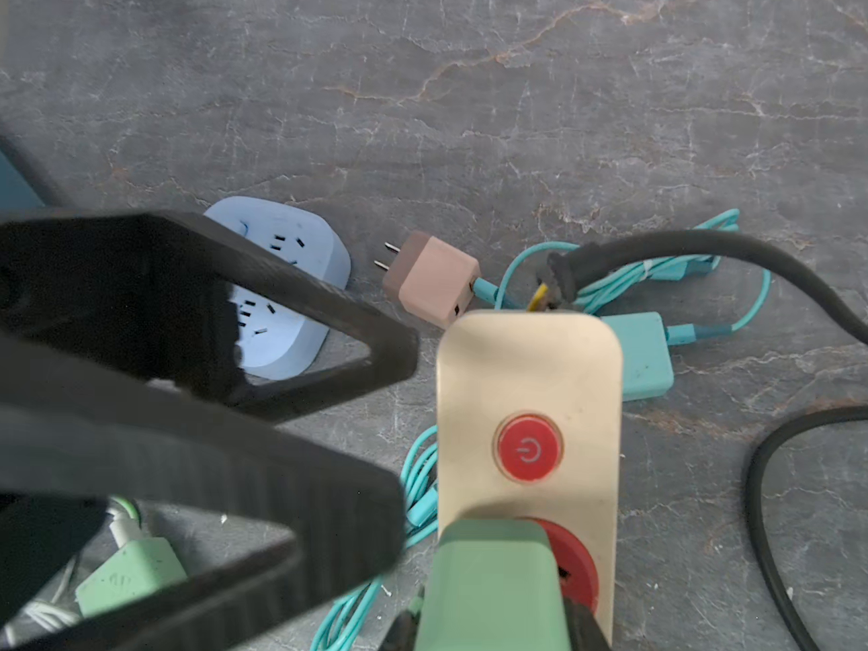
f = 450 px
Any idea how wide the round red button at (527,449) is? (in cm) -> 1.6 centimeters
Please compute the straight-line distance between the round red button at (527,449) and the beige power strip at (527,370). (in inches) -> 0.7 inches
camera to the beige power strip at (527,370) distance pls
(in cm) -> 11.1 centimeters
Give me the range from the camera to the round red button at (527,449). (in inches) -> 4.4 inches
